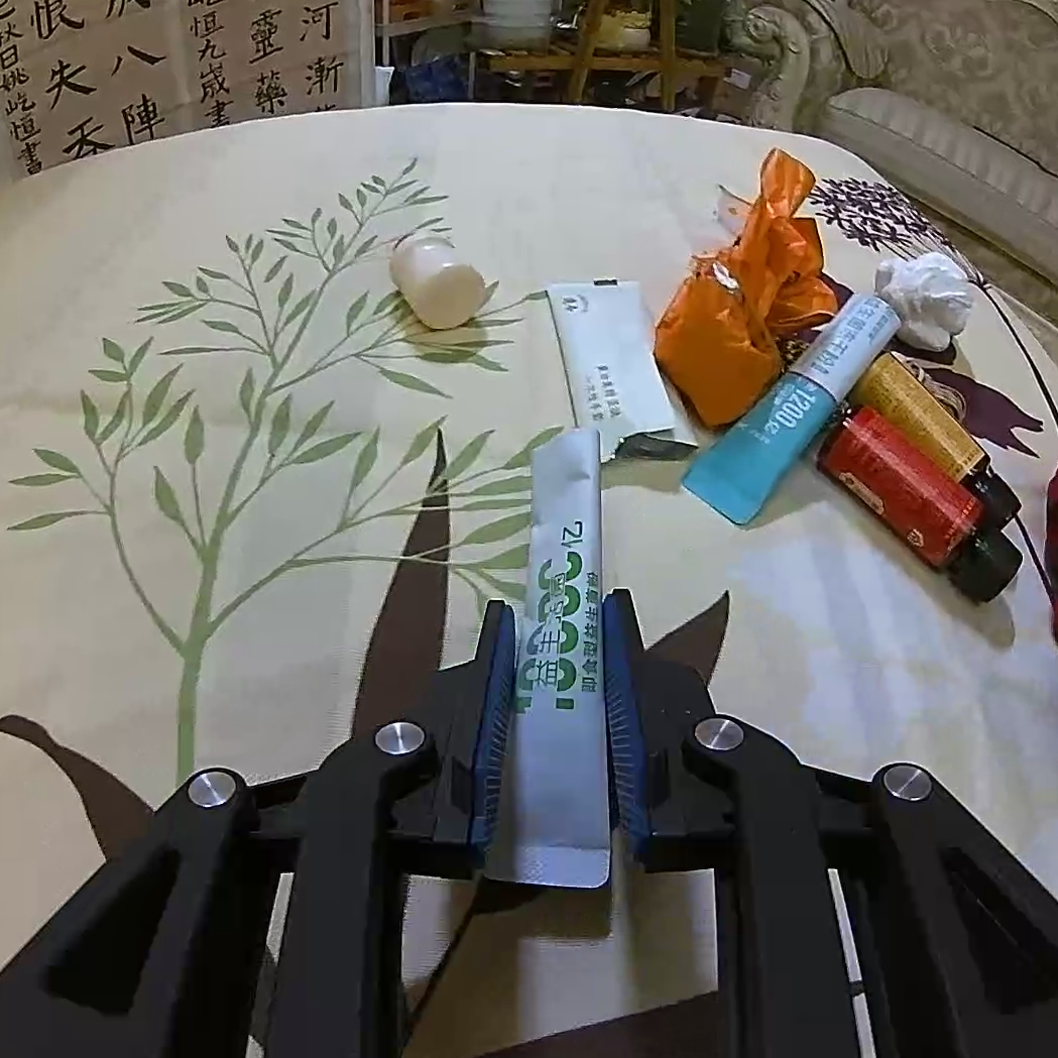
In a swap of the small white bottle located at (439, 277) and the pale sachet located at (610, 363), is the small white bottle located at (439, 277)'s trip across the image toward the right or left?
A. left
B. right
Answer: B
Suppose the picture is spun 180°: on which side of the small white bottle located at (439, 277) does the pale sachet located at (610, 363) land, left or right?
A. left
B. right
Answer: A
